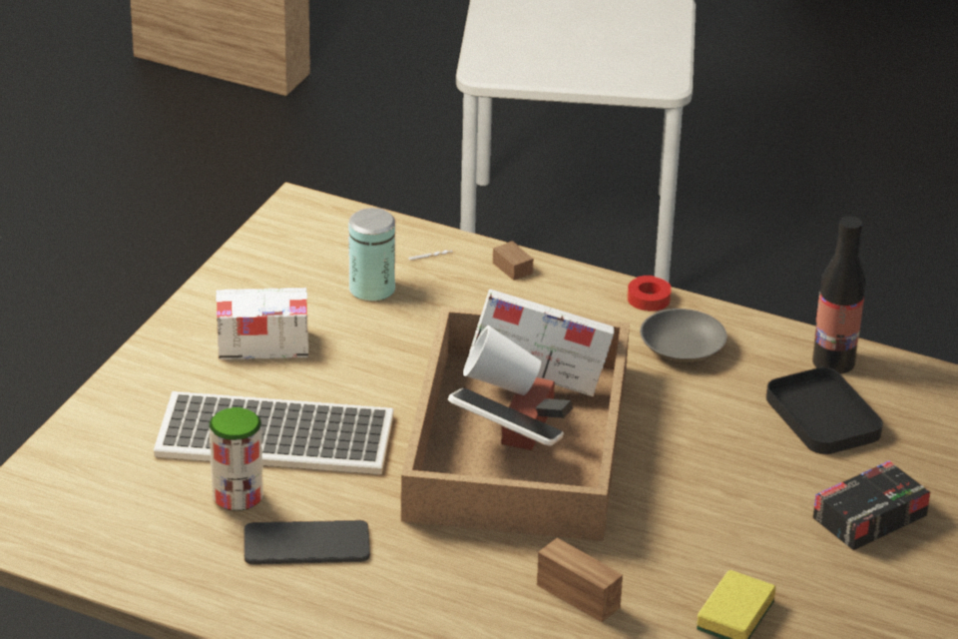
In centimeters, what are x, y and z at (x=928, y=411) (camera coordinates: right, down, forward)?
(61.1, 12.5, 358.2)

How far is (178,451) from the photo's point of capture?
344.9 cm

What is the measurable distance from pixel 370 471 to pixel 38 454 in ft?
1.436

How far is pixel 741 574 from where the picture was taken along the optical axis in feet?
10.675

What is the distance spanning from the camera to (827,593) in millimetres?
3267

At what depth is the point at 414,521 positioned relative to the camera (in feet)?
11.023

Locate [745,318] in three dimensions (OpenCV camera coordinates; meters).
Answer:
(0.380, -0.002, 3.756)

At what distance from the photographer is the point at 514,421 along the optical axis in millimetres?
3411

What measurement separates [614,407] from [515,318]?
19.4cm

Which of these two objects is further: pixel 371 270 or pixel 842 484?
pixel 371 270

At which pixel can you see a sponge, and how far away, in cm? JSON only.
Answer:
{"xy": [735, 607], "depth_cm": 320.3}

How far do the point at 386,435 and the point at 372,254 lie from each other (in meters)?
0.337

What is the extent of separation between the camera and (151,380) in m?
3.597

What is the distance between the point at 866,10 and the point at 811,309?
1258 mm

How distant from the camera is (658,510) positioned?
3393mm

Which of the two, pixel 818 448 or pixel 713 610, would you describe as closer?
pixel 713 610

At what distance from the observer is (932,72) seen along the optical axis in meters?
5.904

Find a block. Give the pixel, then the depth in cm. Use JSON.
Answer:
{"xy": [579, 580], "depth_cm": 320.7}

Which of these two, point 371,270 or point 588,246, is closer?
point 371,270
